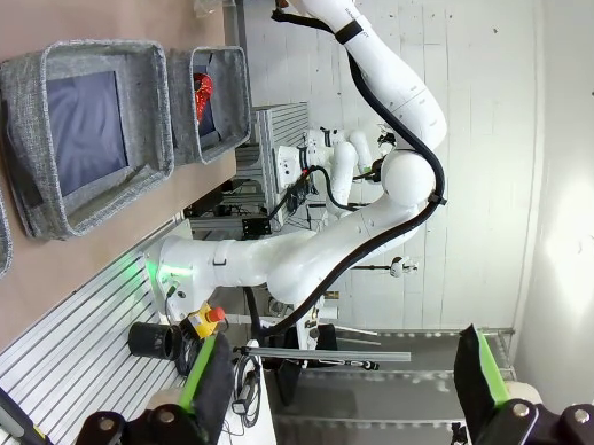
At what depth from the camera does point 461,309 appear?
3.98 metres

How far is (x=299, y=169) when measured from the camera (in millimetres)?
2166

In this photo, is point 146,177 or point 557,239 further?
point 557,239

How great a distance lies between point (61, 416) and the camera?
617 mm

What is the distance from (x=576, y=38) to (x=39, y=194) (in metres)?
3.27

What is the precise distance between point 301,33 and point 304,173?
189.5 cm

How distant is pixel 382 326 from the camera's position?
13.980 feet

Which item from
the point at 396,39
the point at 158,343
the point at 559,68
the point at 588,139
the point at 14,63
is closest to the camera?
the point at 14,63

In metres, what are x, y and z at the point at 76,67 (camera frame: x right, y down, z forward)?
(-0.309, -0.216, 0.495)

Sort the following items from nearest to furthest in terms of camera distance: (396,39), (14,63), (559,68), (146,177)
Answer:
1. (14,63)
2. (146,177)
3. (559,68)
4. (396,39)

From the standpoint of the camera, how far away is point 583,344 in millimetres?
2373

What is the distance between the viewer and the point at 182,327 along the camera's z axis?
1081mm

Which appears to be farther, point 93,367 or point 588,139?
point 588,139

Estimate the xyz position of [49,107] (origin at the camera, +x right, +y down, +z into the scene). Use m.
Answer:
(-0.322, -0.150, 0.461)

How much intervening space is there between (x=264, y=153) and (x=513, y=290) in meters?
3.07

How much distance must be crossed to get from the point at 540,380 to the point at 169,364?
11.130ft

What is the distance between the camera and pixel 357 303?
4.24 meters

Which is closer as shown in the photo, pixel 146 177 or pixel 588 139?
pixel 146 177

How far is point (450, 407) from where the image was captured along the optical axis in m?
3.32

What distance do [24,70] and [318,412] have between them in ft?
12.20

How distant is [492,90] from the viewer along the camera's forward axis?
3.23 meters

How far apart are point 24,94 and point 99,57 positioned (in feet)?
0.69

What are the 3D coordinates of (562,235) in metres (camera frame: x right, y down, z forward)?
(2.108, 0.093, 2.847)
